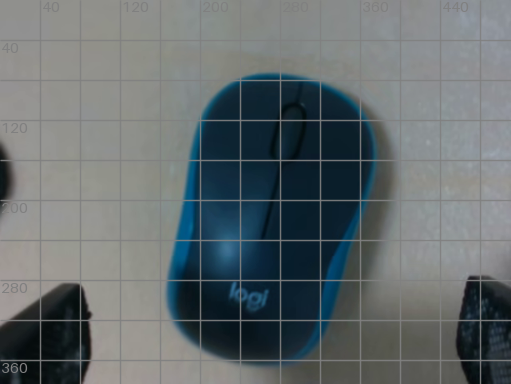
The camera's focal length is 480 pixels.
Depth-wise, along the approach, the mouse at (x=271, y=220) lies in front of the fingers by 35 millimetres.
